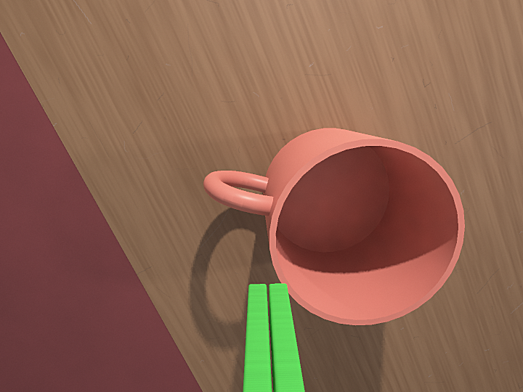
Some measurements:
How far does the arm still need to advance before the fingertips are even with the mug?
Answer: Approx. 13 centimetres.
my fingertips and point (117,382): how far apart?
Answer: Approx. 23 centimetres.
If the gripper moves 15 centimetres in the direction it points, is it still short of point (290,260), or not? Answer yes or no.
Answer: No.
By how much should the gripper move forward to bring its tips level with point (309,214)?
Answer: Approx. 13 centimetres.
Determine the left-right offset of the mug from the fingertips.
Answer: 6 centimetres right.
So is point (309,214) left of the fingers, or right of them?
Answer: Right.
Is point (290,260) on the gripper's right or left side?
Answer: Right.
